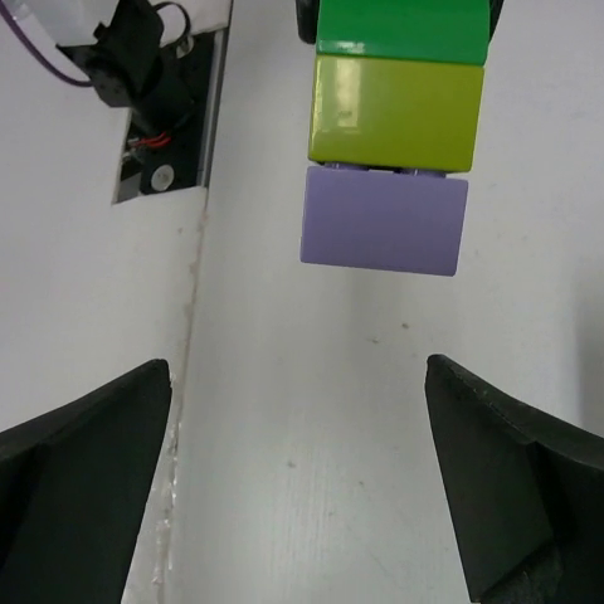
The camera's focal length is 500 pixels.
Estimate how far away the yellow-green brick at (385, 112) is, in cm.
9.5
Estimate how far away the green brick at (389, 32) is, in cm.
9.4
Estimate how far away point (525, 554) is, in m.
0.08
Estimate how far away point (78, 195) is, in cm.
59.2
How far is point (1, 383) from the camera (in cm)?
56.4
